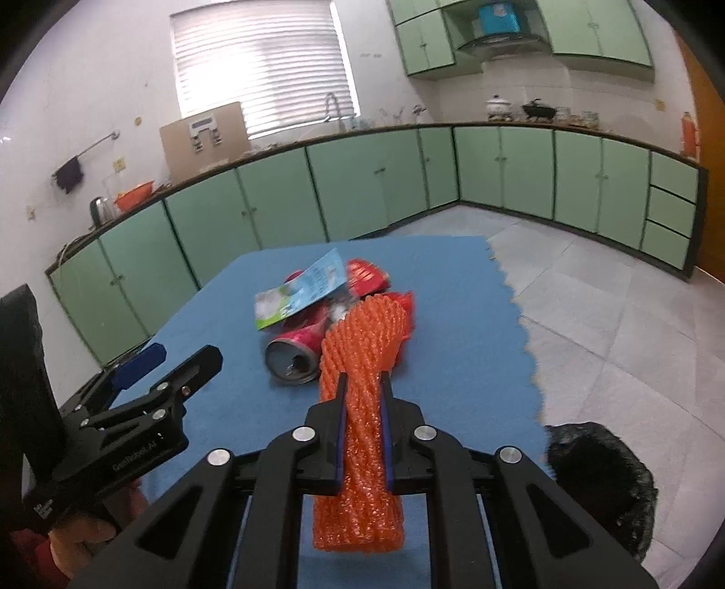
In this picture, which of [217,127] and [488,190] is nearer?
[217,127]

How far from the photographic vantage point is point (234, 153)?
1.372 meters

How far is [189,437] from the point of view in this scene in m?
0.216

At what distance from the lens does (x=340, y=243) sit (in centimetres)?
54.0

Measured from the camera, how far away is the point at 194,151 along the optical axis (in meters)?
1.225

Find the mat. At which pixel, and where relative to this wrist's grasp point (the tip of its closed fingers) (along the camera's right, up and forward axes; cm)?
(453, 363), offset (8.2, -1.4, 11.3)

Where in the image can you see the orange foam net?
(358, 363)

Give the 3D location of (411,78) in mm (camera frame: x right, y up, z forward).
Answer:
(487, 2307, 2055)

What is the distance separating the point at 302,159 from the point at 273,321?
1.470 metres

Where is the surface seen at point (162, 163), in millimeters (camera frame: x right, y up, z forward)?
(-1352, 977, 1325)

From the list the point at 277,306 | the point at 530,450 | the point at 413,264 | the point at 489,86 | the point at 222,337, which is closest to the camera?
the point at 530,450

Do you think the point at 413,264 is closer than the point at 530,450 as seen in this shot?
No

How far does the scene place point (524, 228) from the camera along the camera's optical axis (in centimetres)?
168.0

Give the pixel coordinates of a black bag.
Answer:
[603,480]

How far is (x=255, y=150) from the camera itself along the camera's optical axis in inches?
54.13

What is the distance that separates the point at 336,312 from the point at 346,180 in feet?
5.259

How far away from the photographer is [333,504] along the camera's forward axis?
7.4cm

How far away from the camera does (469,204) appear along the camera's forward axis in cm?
224.6

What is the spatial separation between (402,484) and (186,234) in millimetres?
1580

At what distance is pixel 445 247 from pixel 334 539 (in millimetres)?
440
